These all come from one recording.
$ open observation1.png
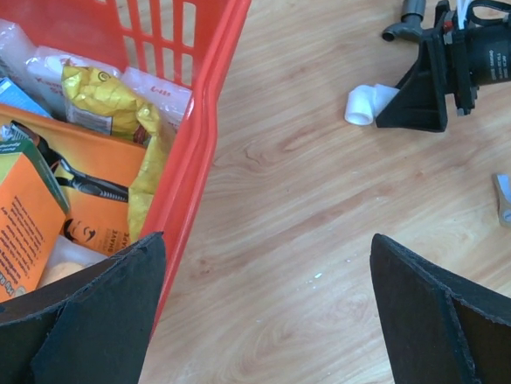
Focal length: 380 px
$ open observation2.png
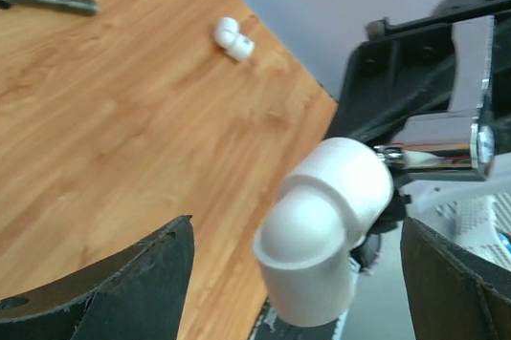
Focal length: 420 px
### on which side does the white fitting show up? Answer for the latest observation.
right

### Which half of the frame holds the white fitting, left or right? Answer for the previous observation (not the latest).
right

